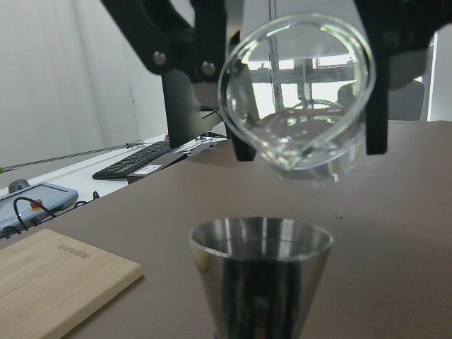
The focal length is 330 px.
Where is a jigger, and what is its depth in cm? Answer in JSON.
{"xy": [261, 265], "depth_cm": 8.6}
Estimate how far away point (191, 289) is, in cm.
40.1
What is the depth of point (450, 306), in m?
0.333
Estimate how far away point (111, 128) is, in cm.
255.9
